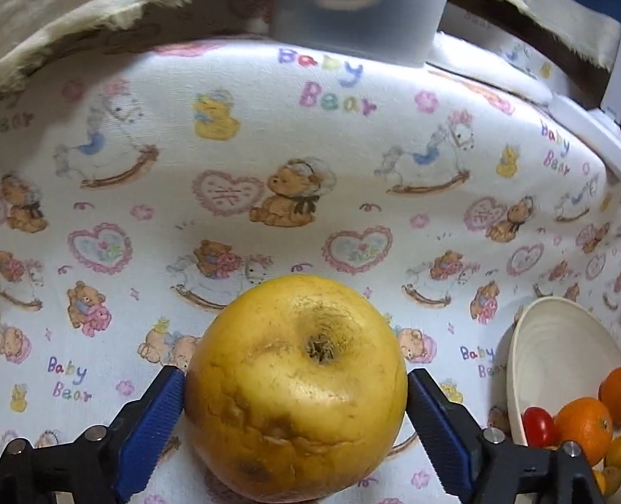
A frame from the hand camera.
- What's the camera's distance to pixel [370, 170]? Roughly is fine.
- Around 0.12 metres.
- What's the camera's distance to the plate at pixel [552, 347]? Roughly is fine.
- Around 0.19 metres.
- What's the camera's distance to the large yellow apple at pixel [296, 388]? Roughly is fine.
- Around 0.08 metres.
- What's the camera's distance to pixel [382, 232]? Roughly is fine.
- Around 0.15 metres.
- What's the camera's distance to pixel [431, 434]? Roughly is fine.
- Around 0.08 metres.
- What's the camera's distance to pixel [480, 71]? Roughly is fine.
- Around 0.13 metres.
